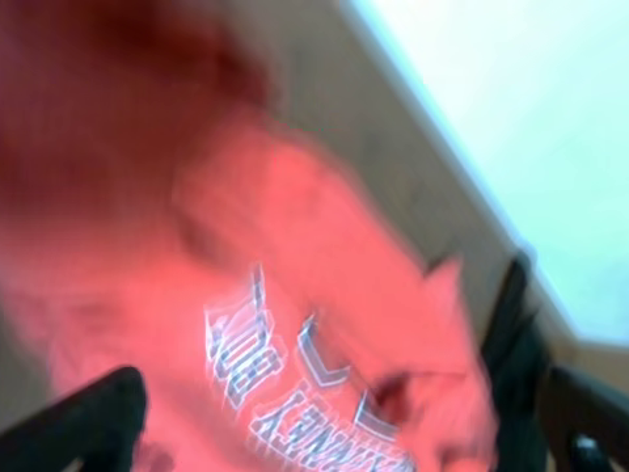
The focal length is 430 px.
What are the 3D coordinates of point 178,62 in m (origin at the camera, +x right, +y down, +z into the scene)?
(-0.086, -0.111, 0.276)

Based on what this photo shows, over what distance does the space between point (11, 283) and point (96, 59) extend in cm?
12.6

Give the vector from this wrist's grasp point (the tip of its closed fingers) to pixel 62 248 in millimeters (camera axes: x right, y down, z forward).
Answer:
(-137, -27, 135)

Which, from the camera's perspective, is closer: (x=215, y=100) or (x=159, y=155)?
(x=159, y=155)

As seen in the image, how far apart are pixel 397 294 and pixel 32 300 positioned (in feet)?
1.061

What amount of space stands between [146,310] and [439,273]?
35.9 cm

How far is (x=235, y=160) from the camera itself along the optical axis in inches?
12.04

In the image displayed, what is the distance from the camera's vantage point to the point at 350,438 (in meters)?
0.398

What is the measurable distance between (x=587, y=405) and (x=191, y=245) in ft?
0.814

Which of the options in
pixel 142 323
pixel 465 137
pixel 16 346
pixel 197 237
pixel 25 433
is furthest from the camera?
pixel 465 137

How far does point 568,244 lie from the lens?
639mm

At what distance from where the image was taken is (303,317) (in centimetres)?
35.6

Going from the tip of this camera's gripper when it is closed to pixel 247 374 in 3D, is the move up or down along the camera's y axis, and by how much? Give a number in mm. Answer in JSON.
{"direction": "down", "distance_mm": 67}

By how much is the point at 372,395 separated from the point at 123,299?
274 millimetres

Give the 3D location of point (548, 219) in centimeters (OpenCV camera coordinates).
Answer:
(34.3, -2.4, 60.1)

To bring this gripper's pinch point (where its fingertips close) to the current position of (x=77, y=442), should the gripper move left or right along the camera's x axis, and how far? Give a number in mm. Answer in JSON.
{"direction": "left", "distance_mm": 45}

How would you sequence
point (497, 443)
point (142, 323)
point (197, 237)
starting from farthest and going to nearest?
1. point (497, 443)
2. point (197, 237)
3. point (142, 323)

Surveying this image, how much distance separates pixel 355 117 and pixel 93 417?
36.5 cm

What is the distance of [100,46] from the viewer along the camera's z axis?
0.796ft

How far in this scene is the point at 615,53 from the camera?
0.344 m

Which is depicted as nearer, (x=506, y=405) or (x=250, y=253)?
(x=250, y=253)

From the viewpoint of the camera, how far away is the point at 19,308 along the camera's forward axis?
219mm

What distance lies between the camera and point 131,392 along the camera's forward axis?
0.303ft

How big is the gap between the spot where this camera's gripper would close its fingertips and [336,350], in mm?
301

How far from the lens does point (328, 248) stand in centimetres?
37.6

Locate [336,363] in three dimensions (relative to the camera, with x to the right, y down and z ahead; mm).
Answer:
(20, 116, 387)

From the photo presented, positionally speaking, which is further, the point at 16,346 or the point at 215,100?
the point at 215,100
